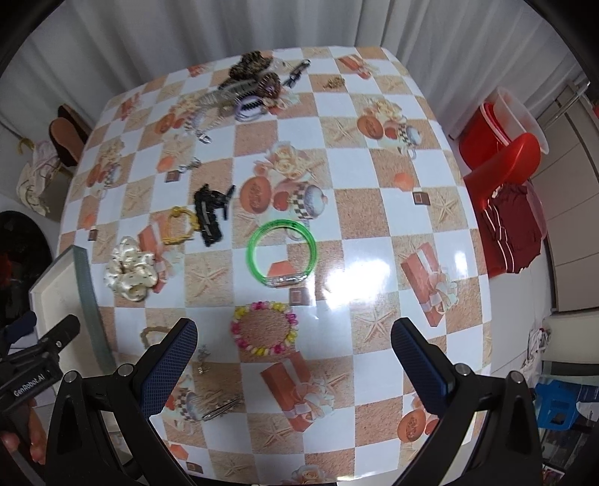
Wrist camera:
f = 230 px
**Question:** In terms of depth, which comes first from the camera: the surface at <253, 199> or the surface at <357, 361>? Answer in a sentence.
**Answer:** Between the surface at <357, 361> and the surface at <253, 199>, the nearer to the camera turns out to be the surface at <357, 361>.

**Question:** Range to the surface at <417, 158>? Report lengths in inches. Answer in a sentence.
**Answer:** From the viewpoint of this photo, the surface at <417, 158> is 11 in away.

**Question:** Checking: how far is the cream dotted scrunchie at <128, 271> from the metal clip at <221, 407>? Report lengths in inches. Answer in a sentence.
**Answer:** A string stretched from the cream dotted scrunchie at <128, 271> to the metal clip at <221, 407> would measure 8 in.

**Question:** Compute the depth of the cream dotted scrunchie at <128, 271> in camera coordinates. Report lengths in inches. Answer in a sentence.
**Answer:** The range from the camera to the cream dotted scrunchie at <128, 271> is 10 in.

